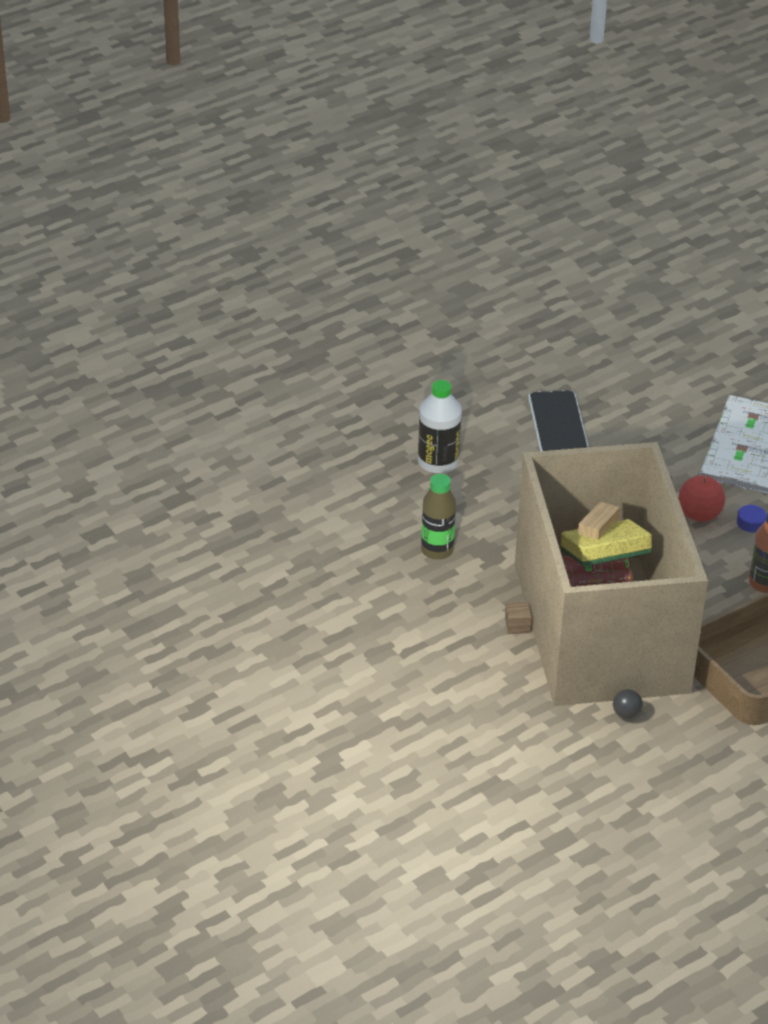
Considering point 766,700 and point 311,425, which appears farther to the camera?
point 311,425

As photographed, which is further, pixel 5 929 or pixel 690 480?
pixel 690 480

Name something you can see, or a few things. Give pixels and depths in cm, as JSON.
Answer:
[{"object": "phone", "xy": [557, 420], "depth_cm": 382.6}, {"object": "cylinder", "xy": [751, 518], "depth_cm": 363.5}]

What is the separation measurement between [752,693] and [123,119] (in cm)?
182.3

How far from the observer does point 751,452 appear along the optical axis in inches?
148.34

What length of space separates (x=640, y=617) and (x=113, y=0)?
2179 mm

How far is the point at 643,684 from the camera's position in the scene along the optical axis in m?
3.351

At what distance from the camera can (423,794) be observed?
3.223 metres

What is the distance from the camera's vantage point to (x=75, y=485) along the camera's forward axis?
12.121 feet

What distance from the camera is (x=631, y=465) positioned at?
346.4 centimetres

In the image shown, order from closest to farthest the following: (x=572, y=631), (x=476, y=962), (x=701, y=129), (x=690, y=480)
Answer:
1. (x=476, y=962)
2. (x=572, y=631)
3. (x=690, y=480)
4. (x=701, y=129)

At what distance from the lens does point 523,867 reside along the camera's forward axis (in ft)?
10.266

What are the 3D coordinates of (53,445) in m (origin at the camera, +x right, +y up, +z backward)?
(-0.527, 0.106, -3.767)

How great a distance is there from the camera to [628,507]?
138.52 inches

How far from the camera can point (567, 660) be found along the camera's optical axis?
329.6cm

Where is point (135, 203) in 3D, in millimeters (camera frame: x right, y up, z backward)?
(-451, 560, -4287)

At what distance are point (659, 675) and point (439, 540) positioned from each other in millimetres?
417

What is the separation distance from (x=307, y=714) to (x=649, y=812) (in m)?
0.500
